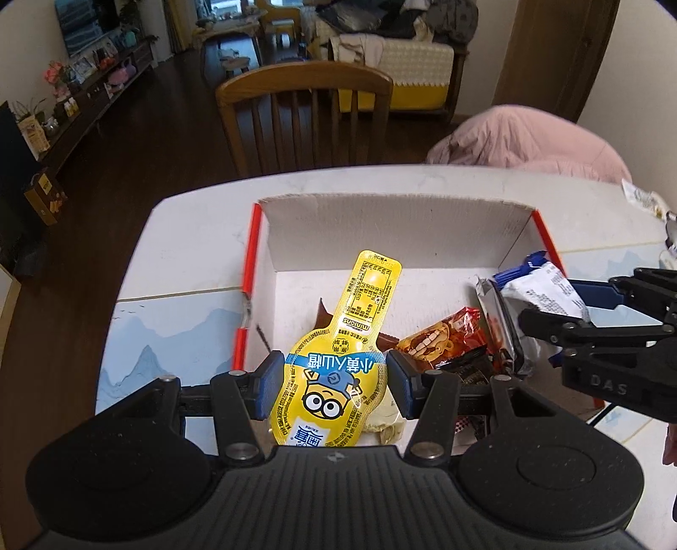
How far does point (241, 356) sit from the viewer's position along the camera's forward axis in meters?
0.199

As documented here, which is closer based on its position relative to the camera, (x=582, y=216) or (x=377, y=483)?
(x=377, y=483)

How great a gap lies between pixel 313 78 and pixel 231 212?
513mm

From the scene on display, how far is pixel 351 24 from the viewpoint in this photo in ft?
5.453

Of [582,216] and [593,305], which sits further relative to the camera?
[582,216]

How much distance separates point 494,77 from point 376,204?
7.028 feet

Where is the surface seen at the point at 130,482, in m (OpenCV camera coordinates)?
(-0.040, 0.039, 0.043)

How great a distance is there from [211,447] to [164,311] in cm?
16.5

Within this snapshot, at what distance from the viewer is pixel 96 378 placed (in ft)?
3.227

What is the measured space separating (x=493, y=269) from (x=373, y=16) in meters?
2.297

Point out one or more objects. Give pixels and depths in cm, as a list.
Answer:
- wooden chair (304,76): 67.7 cm
- red-brown snack bag (449,339): 27.8 cm
- pink garment (533,144): 59.2 cm
- open cardboard box (381,220): 29.7 cm
- white table (191,254): 37.2 cm

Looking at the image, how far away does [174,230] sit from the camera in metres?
0.393

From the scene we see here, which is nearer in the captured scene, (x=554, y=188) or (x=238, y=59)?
(x=554, y=188)

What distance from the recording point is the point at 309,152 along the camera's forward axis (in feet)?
5.864

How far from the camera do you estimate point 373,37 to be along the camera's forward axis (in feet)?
4.350

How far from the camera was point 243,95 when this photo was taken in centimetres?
67.2

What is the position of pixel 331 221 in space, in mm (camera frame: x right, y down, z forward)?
(-3, -58, 295)

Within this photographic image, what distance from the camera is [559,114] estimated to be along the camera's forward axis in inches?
73.03
